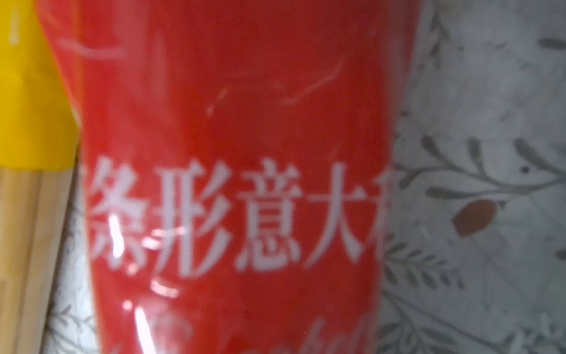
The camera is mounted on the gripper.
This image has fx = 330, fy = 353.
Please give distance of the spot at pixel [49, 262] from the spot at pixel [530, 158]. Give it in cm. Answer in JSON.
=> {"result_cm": 13.1}
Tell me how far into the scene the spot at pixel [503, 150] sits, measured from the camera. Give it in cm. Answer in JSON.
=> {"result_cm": 8.8}
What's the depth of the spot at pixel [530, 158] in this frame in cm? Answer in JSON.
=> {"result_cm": 8.8}
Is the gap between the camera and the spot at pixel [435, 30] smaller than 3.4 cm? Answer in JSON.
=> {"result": false}
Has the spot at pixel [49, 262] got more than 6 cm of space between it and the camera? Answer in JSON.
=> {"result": true}
